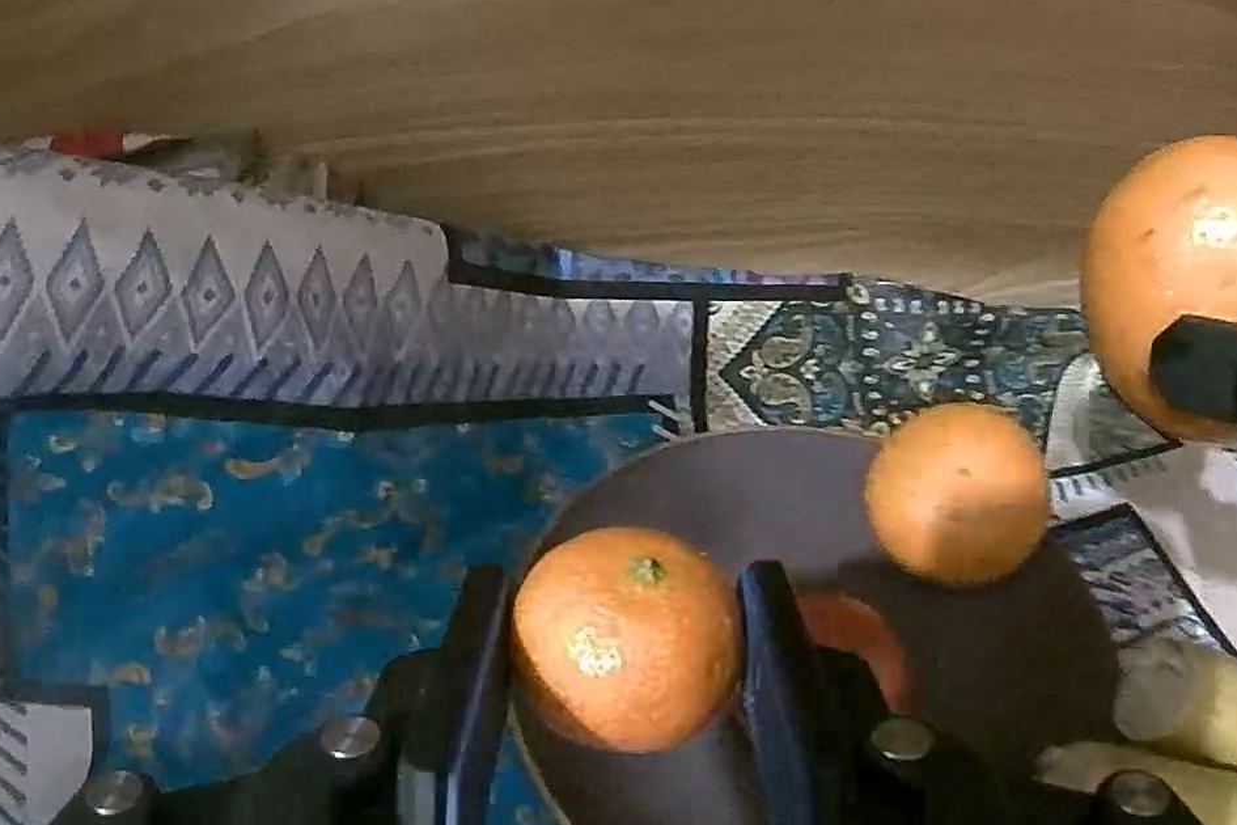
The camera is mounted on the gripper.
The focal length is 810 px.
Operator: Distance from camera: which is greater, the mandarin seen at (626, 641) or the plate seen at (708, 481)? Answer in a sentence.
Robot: Of the mandarin seen at (626, 641) and the plate seen at (708, 481), the one with the larger depth is the plate.
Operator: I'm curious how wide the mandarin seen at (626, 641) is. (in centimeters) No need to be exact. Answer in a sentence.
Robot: For the mandarin seen at (626, 641), the width is 3 cm.
